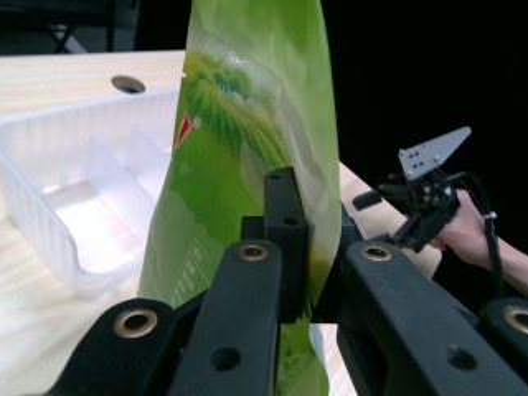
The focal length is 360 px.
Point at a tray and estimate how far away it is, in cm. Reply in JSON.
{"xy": [75, 190], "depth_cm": 36.8}
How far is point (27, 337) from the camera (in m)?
0.26
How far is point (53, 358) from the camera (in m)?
0.26
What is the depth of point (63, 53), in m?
1.49
